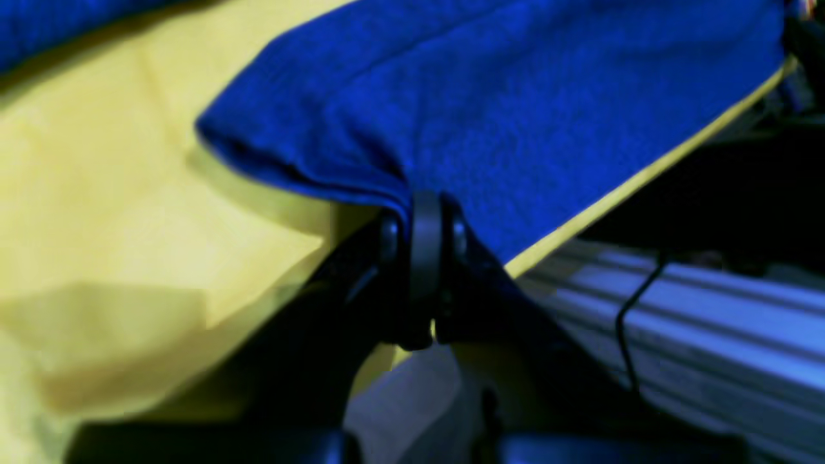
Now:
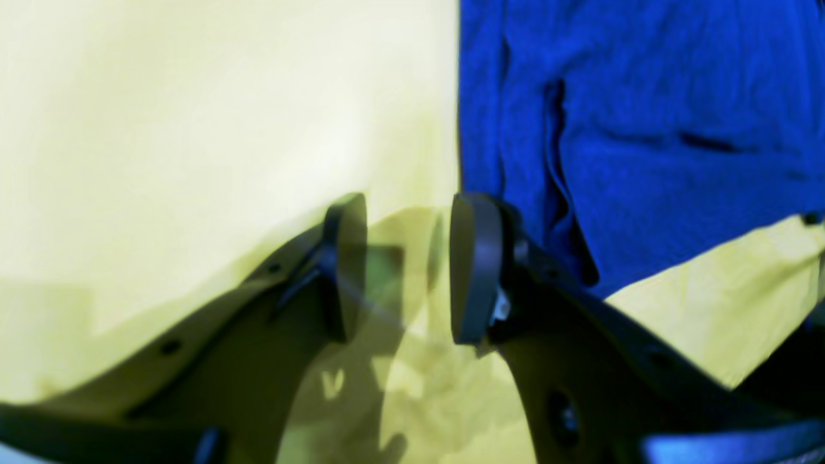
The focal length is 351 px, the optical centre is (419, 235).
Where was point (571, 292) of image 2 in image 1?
on the gripper
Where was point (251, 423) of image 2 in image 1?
on the gripper
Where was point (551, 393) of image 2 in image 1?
on the gripper
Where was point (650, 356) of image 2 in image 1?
on the gripper
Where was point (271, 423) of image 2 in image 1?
on the gripper
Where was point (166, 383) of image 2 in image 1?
on the gripper
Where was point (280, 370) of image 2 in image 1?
on the gripper
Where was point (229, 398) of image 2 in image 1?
on the gripper
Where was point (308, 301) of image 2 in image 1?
on the gripper
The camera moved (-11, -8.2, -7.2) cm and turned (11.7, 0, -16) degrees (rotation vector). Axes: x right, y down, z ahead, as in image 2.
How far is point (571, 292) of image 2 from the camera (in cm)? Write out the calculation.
Match in image 1: it moves with the camera, so can't triangulate
Estimated depth: about 7.3 cm
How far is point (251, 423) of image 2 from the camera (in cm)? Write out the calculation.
Match in image 1: it moves with the camera, so can't triangulate
Estimated depth: about 6.6 cm
